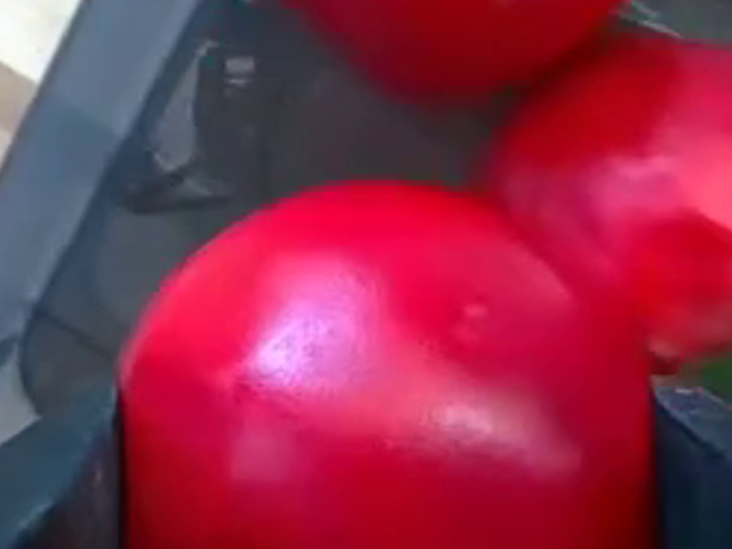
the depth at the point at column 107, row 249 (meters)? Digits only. 0.212
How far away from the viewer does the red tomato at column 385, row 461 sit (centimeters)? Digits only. 8.7
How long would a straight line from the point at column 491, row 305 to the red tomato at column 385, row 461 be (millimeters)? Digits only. 19
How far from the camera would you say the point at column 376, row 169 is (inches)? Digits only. 8.0
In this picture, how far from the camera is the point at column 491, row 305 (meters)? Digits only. 0.094
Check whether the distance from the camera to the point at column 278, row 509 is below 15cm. Yes.
